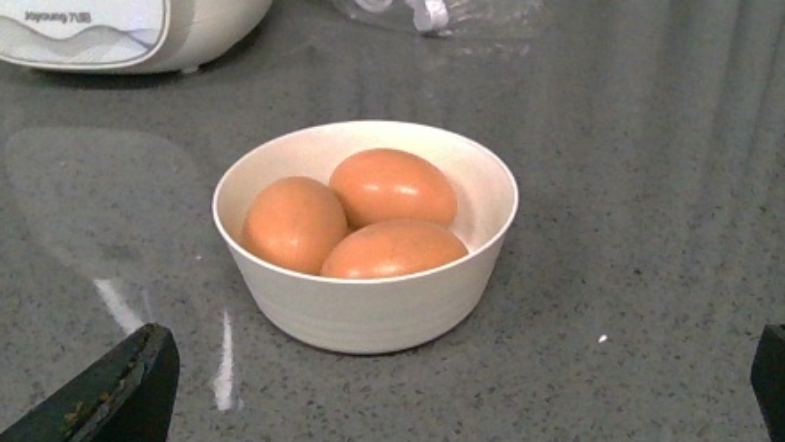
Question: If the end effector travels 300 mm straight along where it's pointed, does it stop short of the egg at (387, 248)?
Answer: no

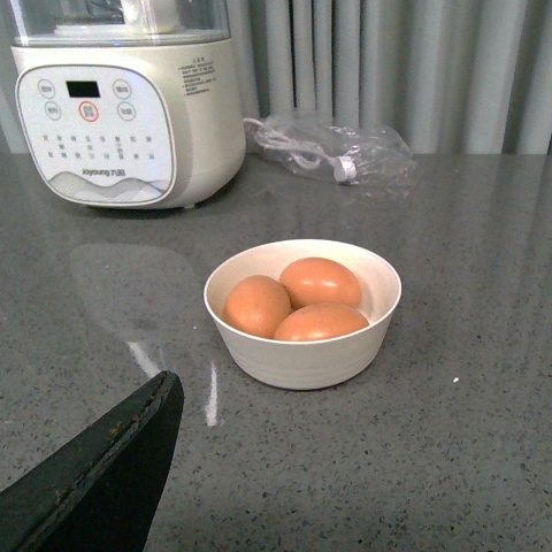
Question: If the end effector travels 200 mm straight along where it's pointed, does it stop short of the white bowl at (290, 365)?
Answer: no

